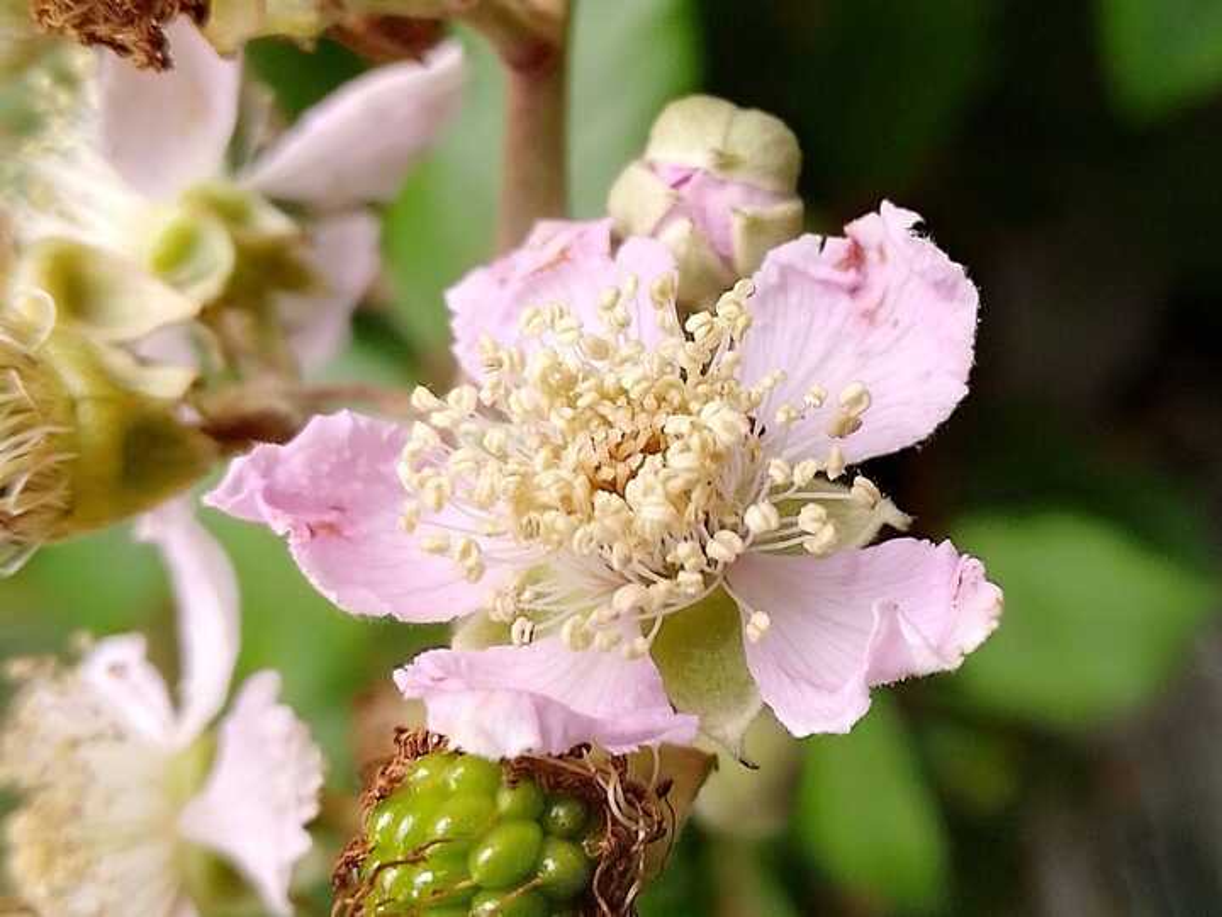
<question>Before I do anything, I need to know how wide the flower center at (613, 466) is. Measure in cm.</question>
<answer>1.7 cm</answer>
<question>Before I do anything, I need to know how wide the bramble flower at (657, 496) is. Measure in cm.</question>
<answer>2.6 cm</answer>
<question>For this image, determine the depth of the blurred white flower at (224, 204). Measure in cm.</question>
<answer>12.3 cm</answer>
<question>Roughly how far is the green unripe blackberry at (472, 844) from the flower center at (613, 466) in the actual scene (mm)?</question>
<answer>16 mm</answer>
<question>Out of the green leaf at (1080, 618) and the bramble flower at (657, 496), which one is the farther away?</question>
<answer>the green leaf</answer>
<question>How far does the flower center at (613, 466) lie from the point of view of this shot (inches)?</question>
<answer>3.8 in</answer>
